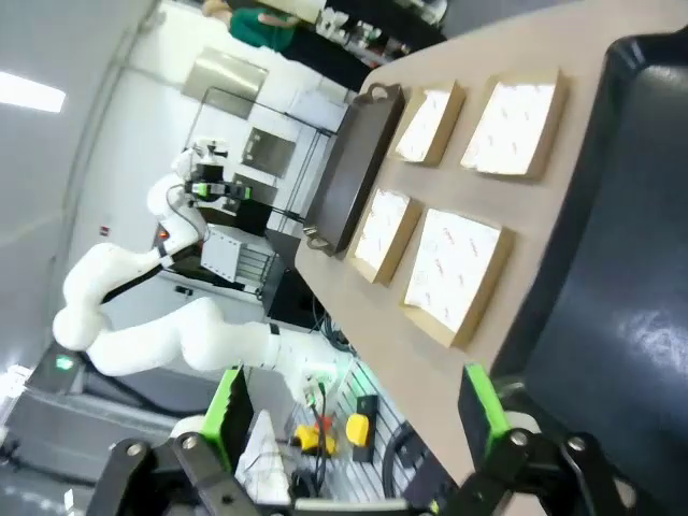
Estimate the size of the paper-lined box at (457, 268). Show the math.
Physical span: about 14.7 cm
Edges: (436, 339), (472, 219)
Span in the image = sqrt((472 - 436)^2 + (339 - 219)^2) = 125 px
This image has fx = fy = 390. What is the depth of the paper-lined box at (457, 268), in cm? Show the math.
Depth = focal length * physical span / span in the image = 390 * 14.7 / 125 = 45.9 cm
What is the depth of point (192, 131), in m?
3.826
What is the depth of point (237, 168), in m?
4.087
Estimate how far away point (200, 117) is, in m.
3.809
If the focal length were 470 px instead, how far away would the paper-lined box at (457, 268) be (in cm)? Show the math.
Depth = focal length * physical span / span in the image = 470 * 14.7 / 125 = 55.3 cm
